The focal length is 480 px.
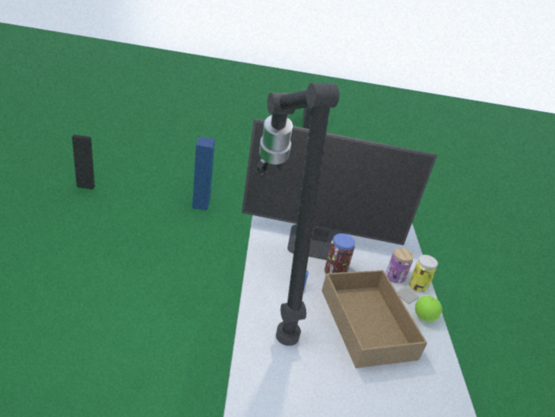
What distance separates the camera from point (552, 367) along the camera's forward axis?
2.440 metres

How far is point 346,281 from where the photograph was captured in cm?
154.9

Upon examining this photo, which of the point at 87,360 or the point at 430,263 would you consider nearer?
the point at 430,263

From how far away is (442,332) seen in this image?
1476 mm

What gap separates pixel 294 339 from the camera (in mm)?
1332

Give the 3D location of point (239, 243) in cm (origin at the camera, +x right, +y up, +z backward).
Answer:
(-22.5, -21.2, -289.2)

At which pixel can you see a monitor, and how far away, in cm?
(347,189), 160.8 cm

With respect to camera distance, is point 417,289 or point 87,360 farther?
point 87,360

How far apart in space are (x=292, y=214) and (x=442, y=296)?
1.483 meters

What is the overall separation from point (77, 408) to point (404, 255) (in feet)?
4.573

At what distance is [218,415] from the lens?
196.3 cm

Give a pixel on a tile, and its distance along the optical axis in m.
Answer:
[407,295], 1.586 m

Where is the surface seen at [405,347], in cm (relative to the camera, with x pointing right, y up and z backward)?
(35.2, -38.1, -131.8)

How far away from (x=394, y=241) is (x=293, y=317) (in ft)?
1.899

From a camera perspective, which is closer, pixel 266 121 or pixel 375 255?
pixel 266 121

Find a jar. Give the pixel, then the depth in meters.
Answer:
(399,265), 1.589 meters

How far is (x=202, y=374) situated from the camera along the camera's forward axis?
211.3 centimetres

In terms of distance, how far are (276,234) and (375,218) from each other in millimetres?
365

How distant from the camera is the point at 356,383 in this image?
1279 millimetres

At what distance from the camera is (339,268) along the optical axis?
157.3cm
